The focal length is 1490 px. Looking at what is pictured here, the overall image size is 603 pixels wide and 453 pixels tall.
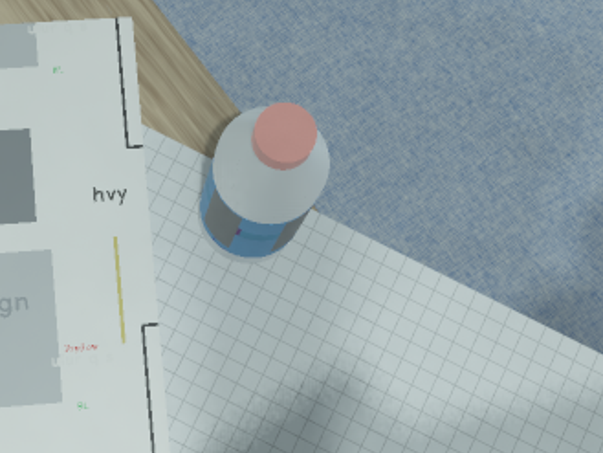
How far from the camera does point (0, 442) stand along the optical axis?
31.73 inches

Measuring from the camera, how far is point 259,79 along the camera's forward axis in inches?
60.45

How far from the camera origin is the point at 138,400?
0.823 meters

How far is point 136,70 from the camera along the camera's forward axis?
86.9cm

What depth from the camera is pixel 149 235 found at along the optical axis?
84.7cm

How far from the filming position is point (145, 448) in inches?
32.17

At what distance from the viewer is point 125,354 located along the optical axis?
2.717 feet

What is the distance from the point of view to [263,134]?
707mm
